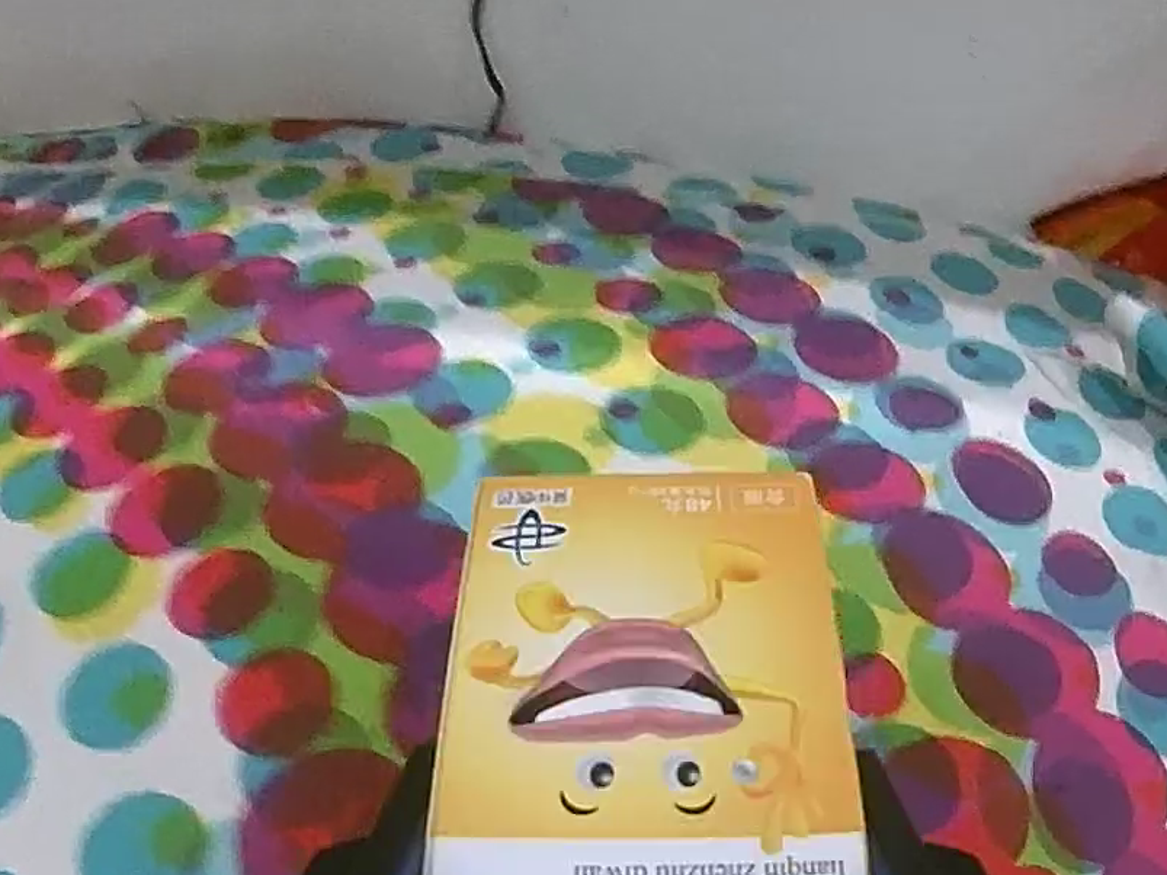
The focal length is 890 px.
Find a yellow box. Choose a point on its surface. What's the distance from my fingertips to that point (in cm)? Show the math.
Where the fingertips would meet: pixel (649, 774), depth ≈ 12.9 cm
Yellow box: pixel (641, 772), depth ≈ 10.2 cm
Forward = object depth - fingertip depth = 10.2 - 12.9 = -2.7 cm
Right of the fingertips ≈ -0.1 cm
Down from the fingertips ≈ -0.8 cm
Straight-line distance = sqrt(forward^2 + right^2 + down^2) = sqrt((-2.7)^2 + (-0.1)^2 + (-0.8)^2) = 2.8 cm
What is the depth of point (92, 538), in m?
0.173
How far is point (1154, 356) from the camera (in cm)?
21.8
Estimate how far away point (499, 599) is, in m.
0.120
